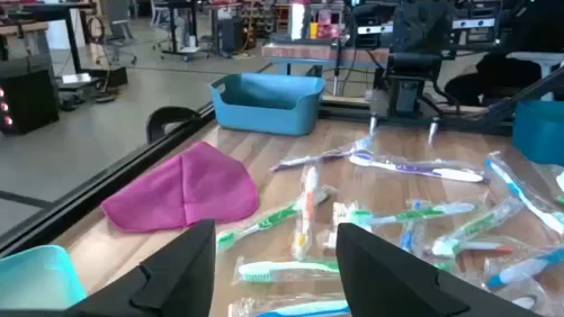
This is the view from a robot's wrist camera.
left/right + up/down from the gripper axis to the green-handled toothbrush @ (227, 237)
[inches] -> 1.1 in to the left and 5.1 in down
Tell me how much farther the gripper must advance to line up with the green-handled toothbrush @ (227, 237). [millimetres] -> 243 mm
